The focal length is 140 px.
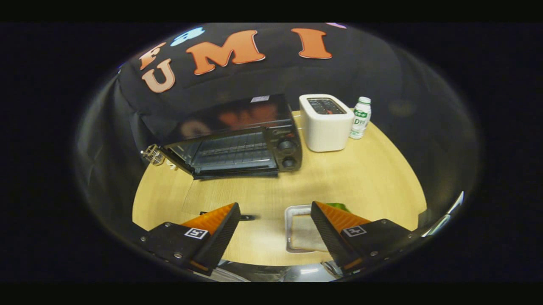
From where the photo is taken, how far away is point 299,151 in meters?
0.297

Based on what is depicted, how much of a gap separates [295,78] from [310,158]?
1.359ft

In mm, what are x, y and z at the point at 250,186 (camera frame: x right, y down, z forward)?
(-70, 94, 386)

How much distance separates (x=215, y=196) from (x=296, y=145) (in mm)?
295

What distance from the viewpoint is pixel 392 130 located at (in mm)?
679

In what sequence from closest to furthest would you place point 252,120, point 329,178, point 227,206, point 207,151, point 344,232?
point 344,232 < point 227,206 < point 252,120 < point 329,178 < point 207,151

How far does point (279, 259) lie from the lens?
23.9 cm

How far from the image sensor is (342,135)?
0.353 metres

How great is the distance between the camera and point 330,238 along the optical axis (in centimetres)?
8.3

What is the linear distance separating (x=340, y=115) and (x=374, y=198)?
276 mm

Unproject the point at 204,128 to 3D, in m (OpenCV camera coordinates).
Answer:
(-0.172, -0.083, 0.298)

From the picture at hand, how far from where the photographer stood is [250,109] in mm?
317

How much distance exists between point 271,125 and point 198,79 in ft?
1.799

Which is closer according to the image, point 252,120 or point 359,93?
point 252,120

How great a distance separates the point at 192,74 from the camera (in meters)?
0.440

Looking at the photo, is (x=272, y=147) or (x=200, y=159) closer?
(x=272, y=147)

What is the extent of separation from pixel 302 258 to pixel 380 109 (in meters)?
0.896

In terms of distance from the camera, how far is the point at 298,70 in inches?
18.81

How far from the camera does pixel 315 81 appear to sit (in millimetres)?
521

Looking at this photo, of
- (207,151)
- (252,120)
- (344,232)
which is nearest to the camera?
(344,232)

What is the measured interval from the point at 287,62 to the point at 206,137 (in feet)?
1.579

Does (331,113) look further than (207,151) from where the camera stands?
No

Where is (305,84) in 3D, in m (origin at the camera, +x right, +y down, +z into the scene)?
(0.135, -0.386, 0.536)
